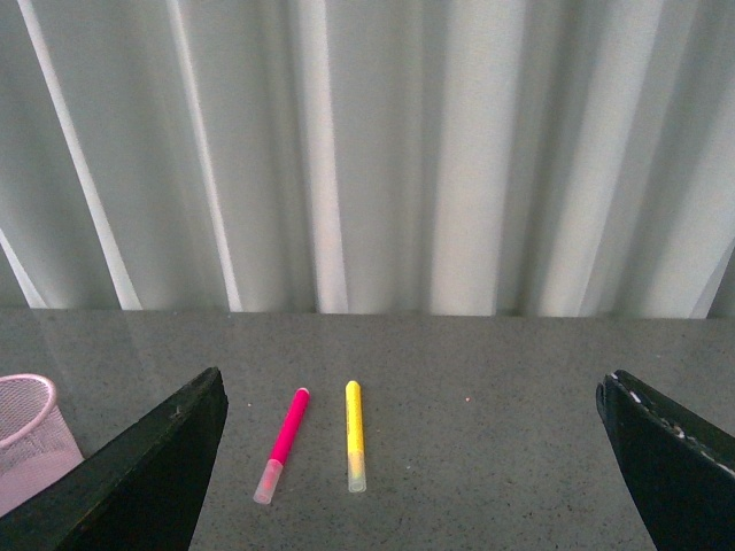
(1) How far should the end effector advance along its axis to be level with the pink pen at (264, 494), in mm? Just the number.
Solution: 176
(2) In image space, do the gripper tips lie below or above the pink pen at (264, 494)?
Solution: above
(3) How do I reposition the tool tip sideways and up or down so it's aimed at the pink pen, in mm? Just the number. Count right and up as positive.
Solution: [-99, -292]
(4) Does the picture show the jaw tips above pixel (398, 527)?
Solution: yes
